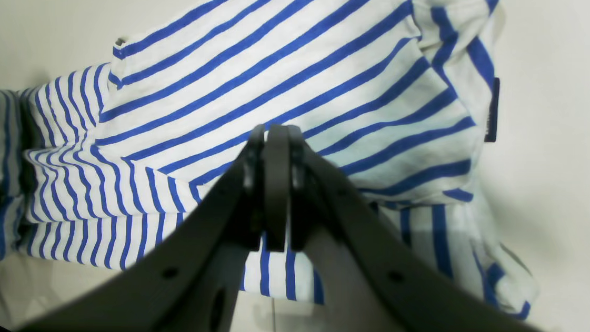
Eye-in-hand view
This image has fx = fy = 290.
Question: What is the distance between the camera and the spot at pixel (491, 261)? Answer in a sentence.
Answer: The spot at pixel (491, 261) is at a depth of 0.151 meters.

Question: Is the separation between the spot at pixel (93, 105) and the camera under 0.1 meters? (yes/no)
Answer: No.

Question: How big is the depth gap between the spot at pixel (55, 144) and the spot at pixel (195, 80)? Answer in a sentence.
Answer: Along the depth axis, the spot at pixel (55, 144) lies beyond the spot at pixel (195, 80) by 0.057 meters.

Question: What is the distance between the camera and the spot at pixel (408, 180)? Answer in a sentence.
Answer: From the lens, the spot at pixel (408, 180) is about 0.158 meters away.

